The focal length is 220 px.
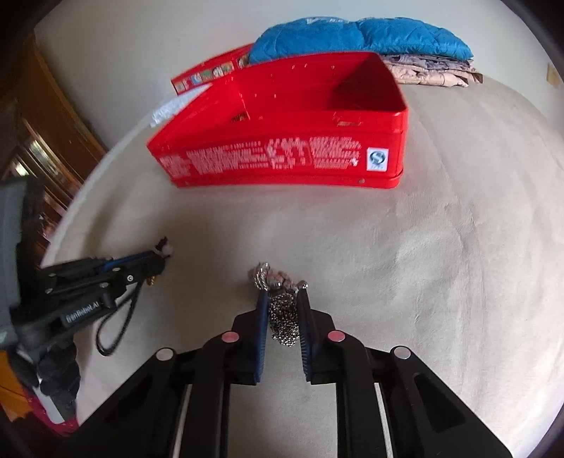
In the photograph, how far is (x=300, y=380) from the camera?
0.106 metres

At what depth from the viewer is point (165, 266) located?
0.571 feet

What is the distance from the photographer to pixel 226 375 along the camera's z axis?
6.1cm

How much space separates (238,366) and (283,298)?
2.36 inches

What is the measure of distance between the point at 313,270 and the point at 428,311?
0.263 feet

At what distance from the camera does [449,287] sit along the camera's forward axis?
0.106m

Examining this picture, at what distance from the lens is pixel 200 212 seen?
0.199 metres

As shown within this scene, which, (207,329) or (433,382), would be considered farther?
(207,329)

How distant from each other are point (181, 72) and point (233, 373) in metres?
1.004

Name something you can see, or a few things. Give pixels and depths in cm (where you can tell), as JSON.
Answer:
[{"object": "blue quilted jacket", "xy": [360, 37]}, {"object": "bunched silver chain", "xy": [284, 317]}, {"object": "open red tin box", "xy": [282, 155], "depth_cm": 16.0}, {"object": "wooden cabinet", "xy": [39, 141]}]

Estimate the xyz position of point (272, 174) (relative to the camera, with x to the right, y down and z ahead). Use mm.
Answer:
(-8, -56, 181)

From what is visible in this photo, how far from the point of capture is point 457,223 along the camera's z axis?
0.124 m

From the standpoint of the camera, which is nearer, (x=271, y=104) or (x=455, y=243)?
(x=455, y=243)

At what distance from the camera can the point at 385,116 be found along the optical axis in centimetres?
10.7

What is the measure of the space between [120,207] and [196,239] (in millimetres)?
204

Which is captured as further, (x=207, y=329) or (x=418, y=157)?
(x=418, y=157)

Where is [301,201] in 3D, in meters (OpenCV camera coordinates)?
(0.016, -0.031, 0.172)

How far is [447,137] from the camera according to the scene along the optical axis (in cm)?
17.1
